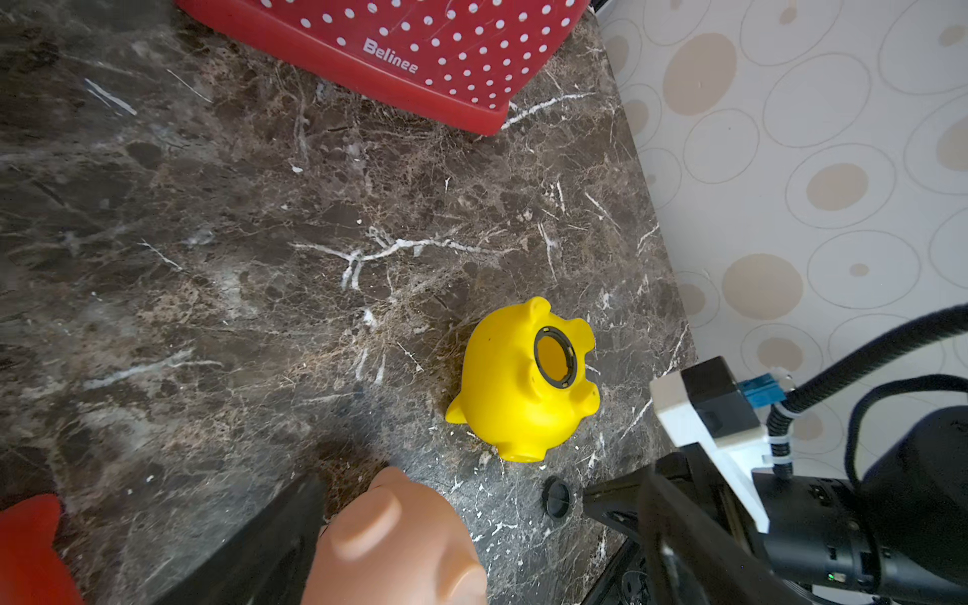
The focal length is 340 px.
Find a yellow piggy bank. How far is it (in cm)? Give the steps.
Pixel: (526, 398)
Edge pixels: (495, 445), (563, 320)
Size in the image = √((563 − 495)² + (445 − 320)²) = 142 px
Real size ≈ 10.4 cm
Depth = focal length × real size ÷ size in the image = 340 × 10.4 ÷ 142 = 24.9 cm
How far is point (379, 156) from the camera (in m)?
0.307
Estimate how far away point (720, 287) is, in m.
0.602
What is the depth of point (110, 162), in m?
0.205
